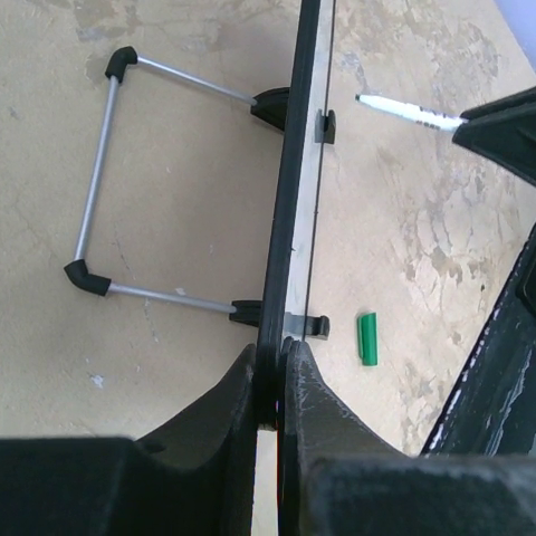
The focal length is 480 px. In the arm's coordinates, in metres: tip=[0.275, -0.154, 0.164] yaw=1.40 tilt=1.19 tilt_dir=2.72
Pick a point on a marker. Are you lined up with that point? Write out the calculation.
Marker: at (417, 114)
Where the gripper would land if it went straight down: (142, 381)
Error right in the picture ≈ 0.122 m
Error up in the picture ≈ 0.161 m
Picture right, in the arm's axes = (cos(yaw), sin(yaw)) = (cos(1.40), sin(1.40)) = (0.170, 0.985)
Picture up, in the arm's axes = (-sin(yaw), cos(yaw)) = (-0.985, 0.170)
Move = error right * picture right + error up * picture up = 0.122 * (0.170, 0.985) + 0.161 * (-0.985, 0.170) = (-0.138, 0.148) m
New position = tip + move = (0.275, -0.154) + (-0.138, 0.148) = (0.137, -0.006) m
Length of the move = sqrt((-0.138)^2 + 0.148^2) = 0.202 m
Lined up (within 0.02 m)? 0.202 >= 0.02, so no
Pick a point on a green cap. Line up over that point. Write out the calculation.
Green cap: at (367, 321)
Where the gripper would land if it went straight down: (142, 381)
Error right in the picture ≈ 0.171 m
Error up in the picture ≈ 0.055 m
Picture right, in the arm's axes = (cos(yaw), sin(yaw)) = (cos(1.40), sin(1.40)) = (0.170, 0.985)
Picture up, in the arm's axes = (-sin(yaw), cos(yaw)) = (-0.985, 0.170)
Move = error right * picture right + error up * picture up = 0.171 * (0.170, 0.985) + 0.055 * (-0.985, 0.170) = (-0.025, 0.178) m
New position = tip + move = (0.275, -0.154) + (-0.025, 0.178) = (0.250, 0.024) m
Length of the move = sqrt((-0.025)^2 + 0.178^2) = 0.180 m
Lined up to begin with (within 0.02 m)? 0.180 >= 0.02, so no
